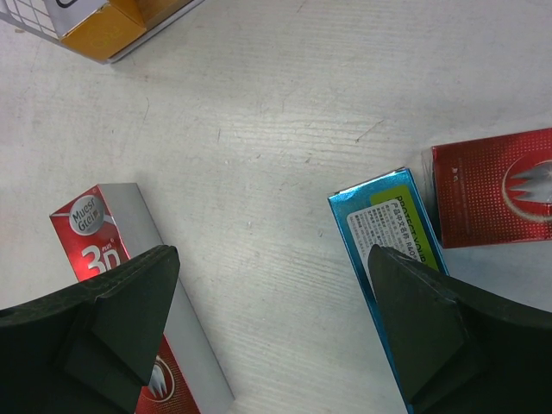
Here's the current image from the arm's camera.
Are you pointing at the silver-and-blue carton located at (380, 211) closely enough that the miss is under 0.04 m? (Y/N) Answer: N
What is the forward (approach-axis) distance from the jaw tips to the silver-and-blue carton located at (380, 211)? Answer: 0.035 m
